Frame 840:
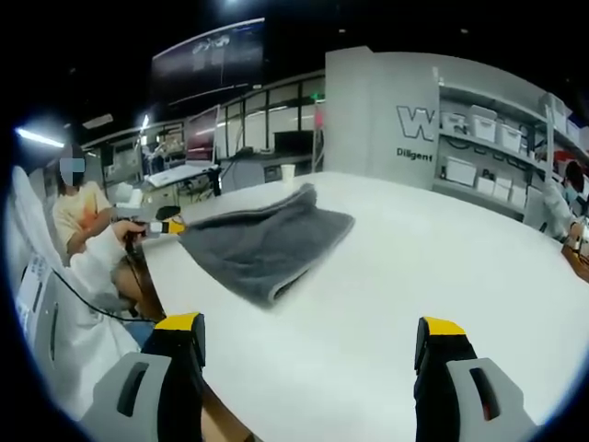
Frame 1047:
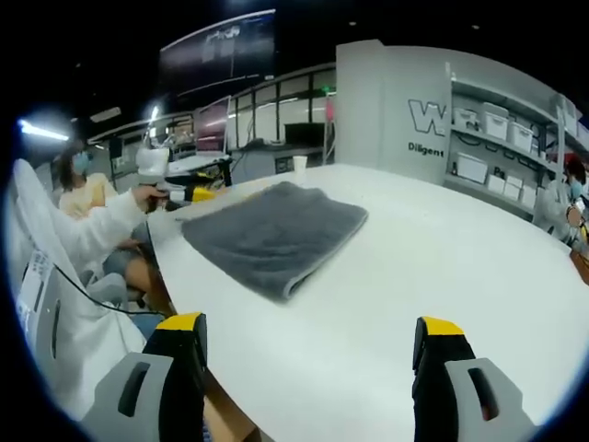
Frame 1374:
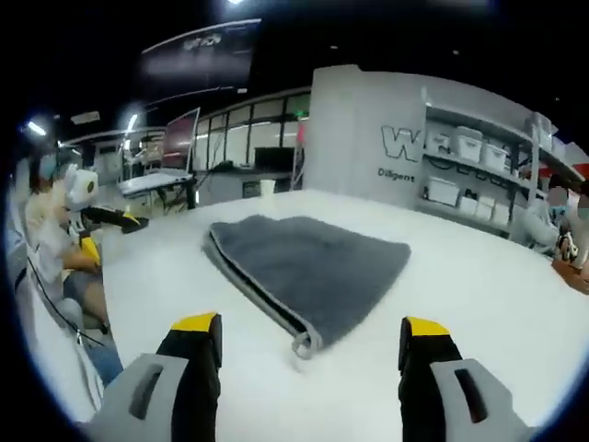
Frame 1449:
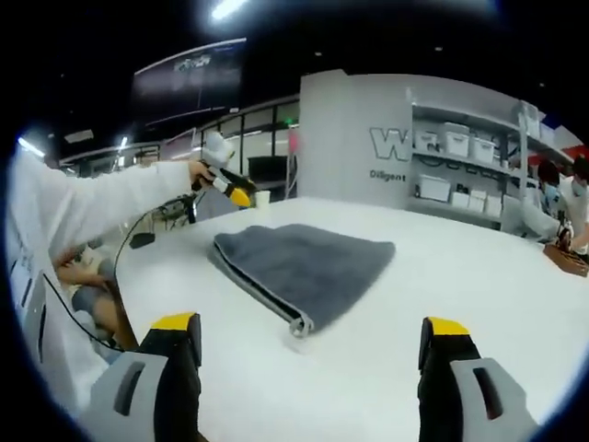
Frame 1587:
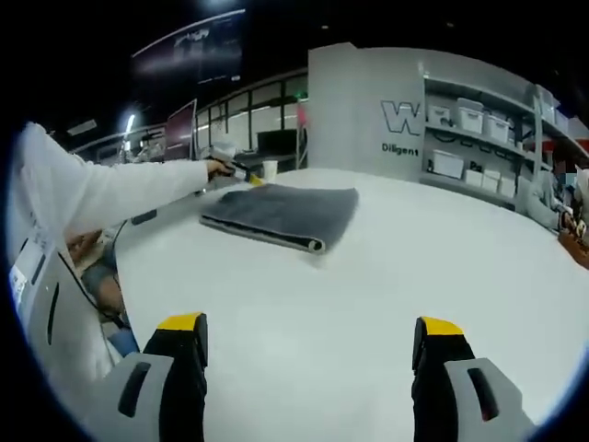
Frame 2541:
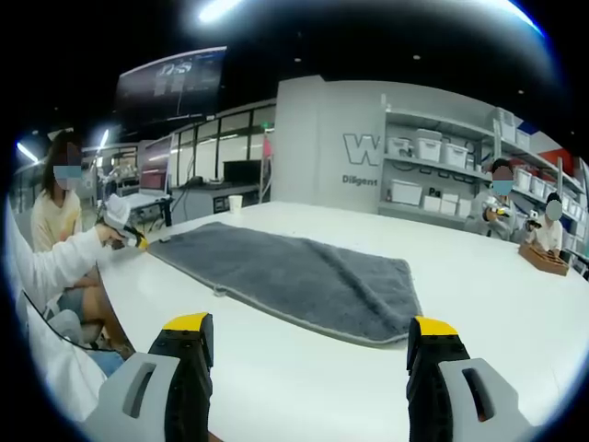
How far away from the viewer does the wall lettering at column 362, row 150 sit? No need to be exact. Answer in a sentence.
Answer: In camera coordinates, the wall lettering at column 362, row 150 has a depth of 2577 millimetres.
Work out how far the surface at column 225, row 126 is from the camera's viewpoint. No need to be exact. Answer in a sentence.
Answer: In this image, the depth of the surface at column 225, row 126 is roughly 3835 millimetres.
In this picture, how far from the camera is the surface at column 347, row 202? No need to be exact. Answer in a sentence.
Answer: Looking through the camera, the surface at column 347, row 202 is about 2843 millimetres away.
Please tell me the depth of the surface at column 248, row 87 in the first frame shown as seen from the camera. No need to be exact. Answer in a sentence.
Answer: The depth of the surface at column 248, row 87 in the first frame shown is 558 millimetres.
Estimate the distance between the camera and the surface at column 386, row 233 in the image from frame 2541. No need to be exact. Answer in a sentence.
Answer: As far as I can tell, the surface at column 386, row 233 in the image from frame 2541 is 772 millimetres from the camera.
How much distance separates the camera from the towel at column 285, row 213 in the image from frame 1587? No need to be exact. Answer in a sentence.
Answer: From where the picture was taken, the towel at column 285, row 213 in the image from frame 1587 is about 445 millimetres away.
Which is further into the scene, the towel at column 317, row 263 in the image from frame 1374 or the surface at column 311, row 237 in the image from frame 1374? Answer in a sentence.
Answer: Measured from the camera, the farther of the towel at column 317, row 263 in the image from frame 1374 and the surface at column 311, row 237 in the image from frame 1374 is the surface at column 311, row 237 in the image from frame 1374.
